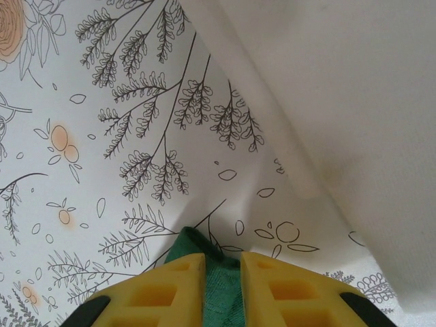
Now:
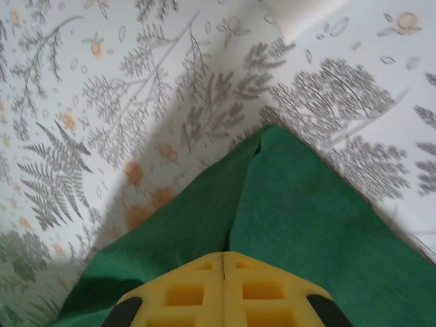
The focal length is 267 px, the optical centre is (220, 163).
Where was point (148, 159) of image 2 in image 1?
out of view
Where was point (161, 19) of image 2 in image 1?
[159, 200]
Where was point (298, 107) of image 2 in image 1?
out of view
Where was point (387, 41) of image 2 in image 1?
out of view
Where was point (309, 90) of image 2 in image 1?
out of view
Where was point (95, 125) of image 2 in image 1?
[64, 309]
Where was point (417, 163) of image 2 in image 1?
out of view
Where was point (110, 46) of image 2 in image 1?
[83, 219]
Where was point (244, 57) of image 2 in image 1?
hidden
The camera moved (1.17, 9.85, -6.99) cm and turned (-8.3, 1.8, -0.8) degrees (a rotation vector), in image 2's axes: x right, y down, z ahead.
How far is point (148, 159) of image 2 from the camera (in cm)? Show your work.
Same point in image 1: out of view, so can't triangulate
Depth by eye ~ 23.0 cm
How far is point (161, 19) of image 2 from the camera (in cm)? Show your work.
Same point in image 1: (159, 200)
Lens distortion: small
Corrected for the turn = (159, 200) rotated by (8.3, -1.8, 0.8) degrees = (150, 160)
Shift in y = 160 - 19 = 141 px
Pixels from centre = 160 - 163 = -3 px
Depth = (focal length * move down - pixels from centre * move ahead) / shift = (267 * 9.85 - (-3) * (-6.99)) / 141 = (2629.95 - 20.97) / 141 = 2608.98 / 141 = 18.5 cm
